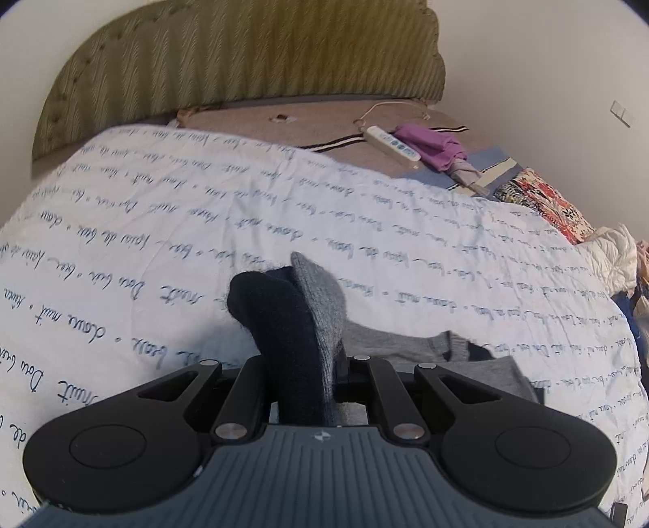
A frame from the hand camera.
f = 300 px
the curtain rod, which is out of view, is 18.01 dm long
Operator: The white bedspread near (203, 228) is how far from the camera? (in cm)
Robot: about 35.9 centimeters
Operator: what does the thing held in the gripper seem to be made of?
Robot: it looks like it's made of soft knit fabric.
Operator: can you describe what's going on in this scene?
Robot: a dark gripper is holding up part of a grey and black piece of fabric over a bed covered with a white cloth that has writing printed on it. behind it there's a curved padded headboard, a white power strip and some bunched-up cloths. the walls around the bed are plain and pale.
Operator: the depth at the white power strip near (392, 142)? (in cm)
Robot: about 76.9 centimeters
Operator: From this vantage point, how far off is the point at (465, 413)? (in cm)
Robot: about 6.4 centimeters
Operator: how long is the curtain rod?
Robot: the curtain rod is 18.01 dm long.
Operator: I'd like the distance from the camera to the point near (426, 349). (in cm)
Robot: about 31.9 centimeters
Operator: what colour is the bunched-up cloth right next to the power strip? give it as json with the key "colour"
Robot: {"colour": "purple"}
